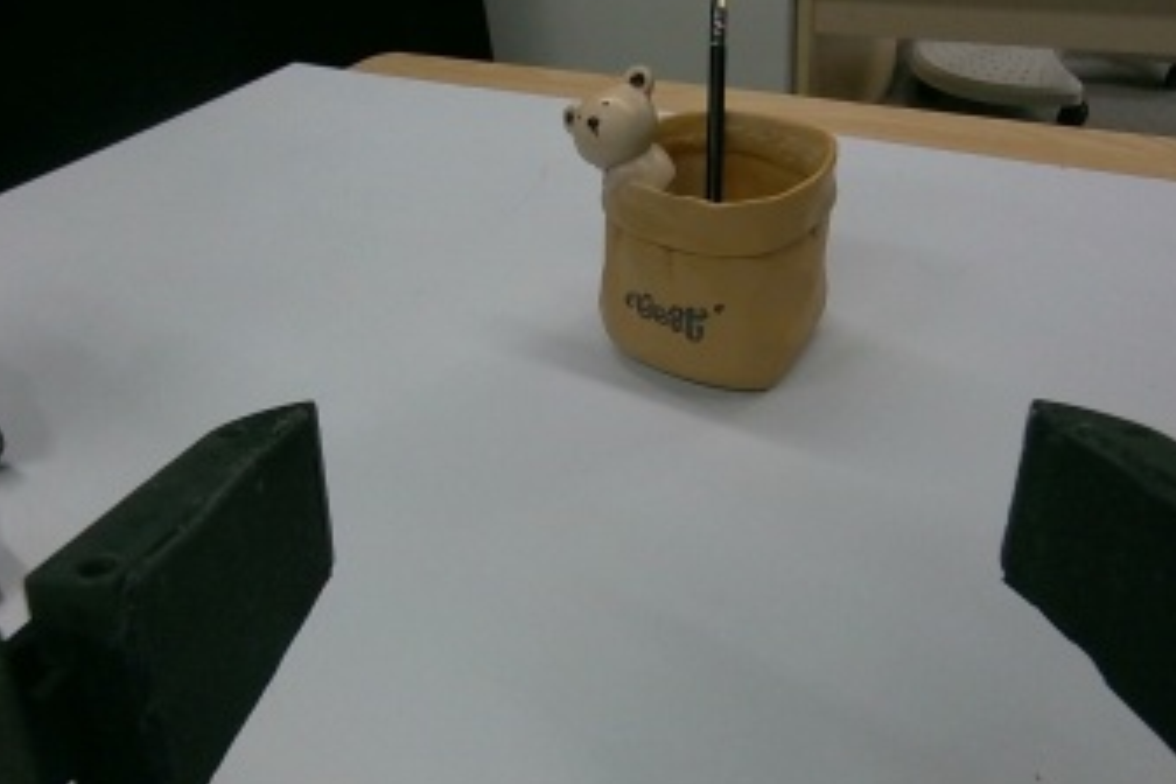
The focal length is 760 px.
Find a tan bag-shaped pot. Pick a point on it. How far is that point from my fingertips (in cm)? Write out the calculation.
Where the fingertips would meet: at (656, 429), depth ≈ 11.2 cm
Tan bag-shaped pot: at (715, 264), depth ≈ 24.0 cm
Ahead = object depth − fingertip depth = 24.0 − 11.2 = 12.8 cm
Right of the fingertips ≈ 2.9 cm
Down from the fingertips ≈ -4.4 cm
Straight-line distance = √(ahead² + right² + down²) = √(12.8² + 2.9² + (-4.4)²) = 13.8 cm
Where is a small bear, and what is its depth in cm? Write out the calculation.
Pixel: (610, 120)
Edge pixels: (576, 144), (655, 125)
Size in pixels = √((655 − 576)² + (144 − 125)²) = 81 px
Real size ≈ 2.5 cm
Distance from the camera = focal length × real size / size in pixels = 760 × 2.5 / 81 = 23.5 cm
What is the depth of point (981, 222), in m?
0.34
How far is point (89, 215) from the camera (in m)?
0.48
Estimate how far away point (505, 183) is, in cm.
43.2
